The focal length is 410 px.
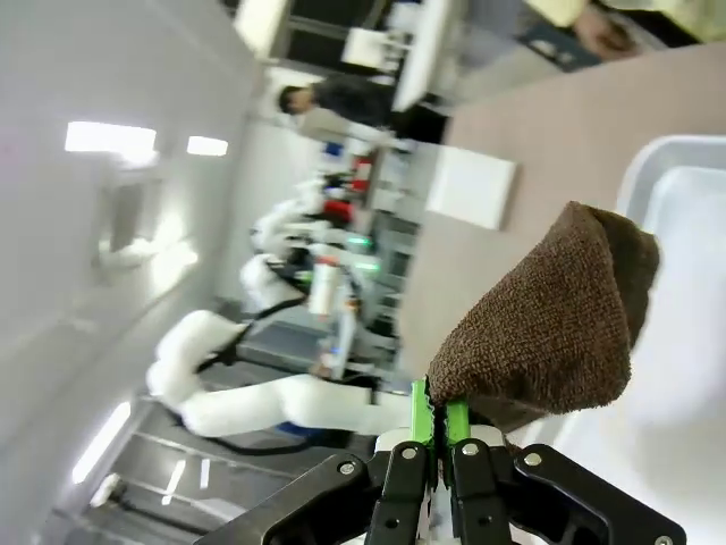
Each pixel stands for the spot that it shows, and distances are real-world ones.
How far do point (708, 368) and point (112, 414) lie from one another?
3.651 meters

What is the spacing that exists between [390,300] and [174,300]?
259.5 cm

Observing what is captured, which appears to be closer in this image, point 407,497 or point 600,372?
point 407,497

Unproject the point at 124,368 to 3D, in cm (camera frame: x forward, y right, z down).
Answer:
(305.5, -194.8, 70.1)

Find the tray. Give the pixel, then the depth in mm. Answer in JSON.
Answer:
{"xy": [680, 192], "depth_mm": 251}

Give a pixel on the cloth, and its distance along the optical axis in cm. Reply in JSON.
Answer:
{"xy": [545, 330], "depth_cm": 11.0}

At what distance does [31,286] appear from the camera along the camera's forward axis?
1717mm

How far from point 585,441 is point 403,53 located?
15.256ft

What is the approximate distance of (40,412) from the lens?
187.8cm

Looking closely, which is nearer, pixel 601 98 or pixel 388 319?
pixel 601 98

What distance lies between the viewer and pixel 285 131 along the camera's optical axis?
5.271 m

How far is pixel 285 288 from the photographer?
104.8 cm

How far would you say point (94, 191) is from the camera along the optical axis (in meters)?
2.181

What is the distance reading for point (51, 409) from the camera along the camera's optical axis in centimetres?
200.7

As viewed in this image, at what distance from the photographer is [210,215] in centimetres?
459.5

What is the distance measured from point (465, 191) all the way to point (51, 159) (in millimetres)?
2107

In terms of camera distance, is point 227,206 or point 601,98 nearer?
point 601,98

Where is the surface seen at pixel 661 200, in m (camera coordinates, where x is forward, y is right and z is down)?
(0.273, 0.253, -0.070)

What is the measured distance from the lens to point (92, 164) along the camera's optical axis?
6.793 ft
